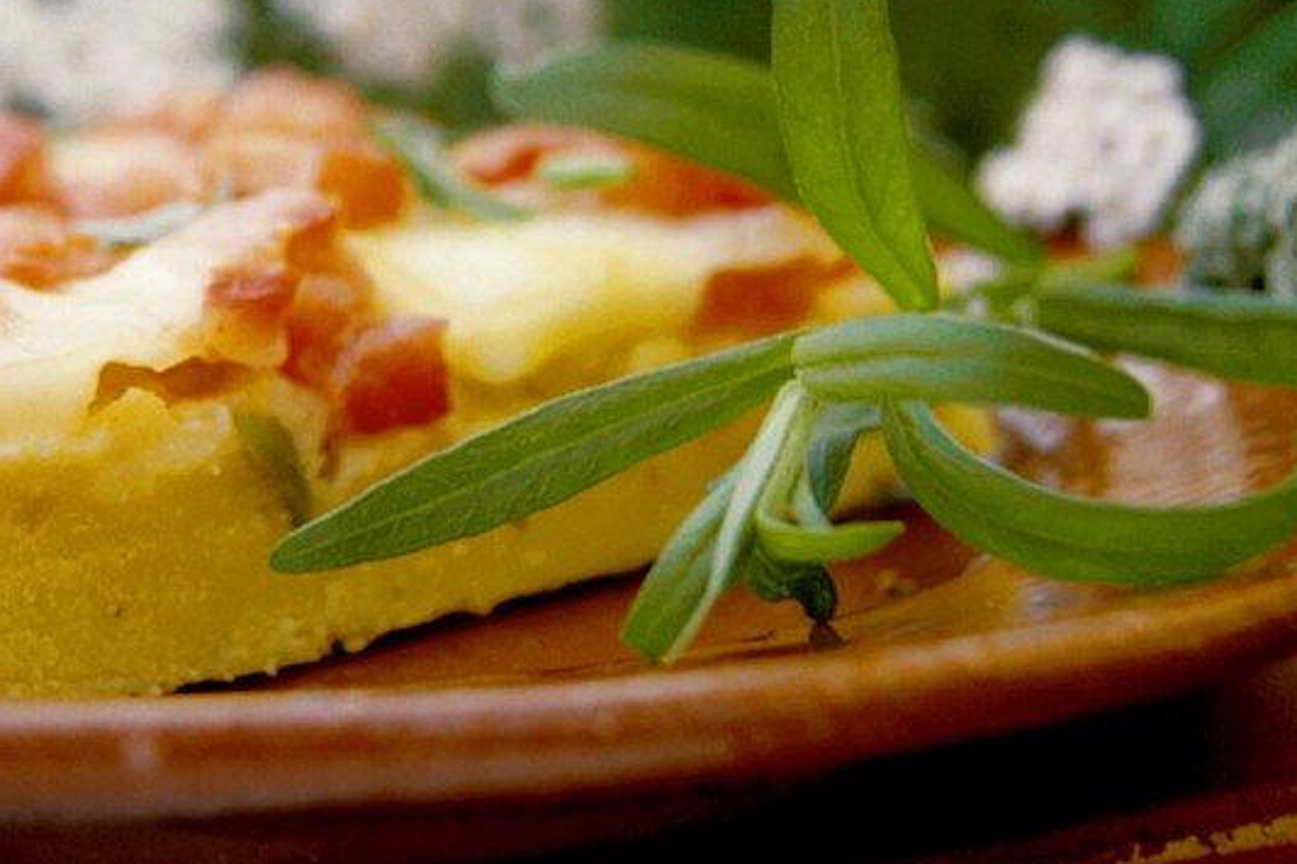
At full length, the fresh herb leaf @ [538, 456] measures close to 0.044 m.
